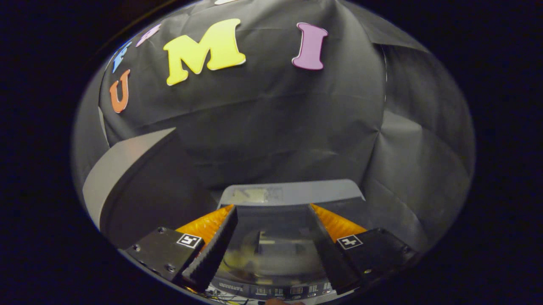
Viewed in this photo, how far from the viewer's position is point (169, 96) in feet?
0.910

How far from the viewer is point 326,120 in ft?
1.376

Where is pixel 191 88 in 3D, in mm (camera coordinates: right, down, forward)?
(-233, -213, 283)

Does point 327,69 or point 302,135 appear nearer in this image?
point 327,69

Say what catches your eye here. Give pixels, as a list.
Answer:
- washing machine (271,288)

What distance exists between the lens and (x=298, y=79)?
1.055 feet

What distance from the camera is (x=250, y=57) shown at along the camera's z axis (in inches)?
9.96

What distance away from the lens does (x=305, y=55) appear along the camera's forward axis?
0.880ft

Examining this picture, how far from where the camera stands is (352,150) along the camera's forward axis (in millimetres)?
478

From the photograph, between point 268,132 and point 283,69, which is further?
point 268,132

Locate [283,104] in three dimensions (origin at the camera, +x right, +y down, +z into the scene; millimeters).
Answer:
(23, -166, 370)

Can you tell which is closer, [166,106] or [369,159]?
[166,106]

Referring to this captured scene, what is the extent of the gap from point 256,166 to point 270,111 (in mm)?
239

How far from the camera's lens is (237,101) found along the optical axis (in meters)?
0.342

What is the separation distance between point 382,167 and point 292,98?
1.527 feet

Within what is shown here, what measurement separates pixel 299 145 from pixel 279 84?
0.240 metres

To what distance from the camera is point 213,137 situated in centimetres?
40.6

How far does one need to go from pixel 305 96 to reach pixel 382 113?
31.3 centimetres
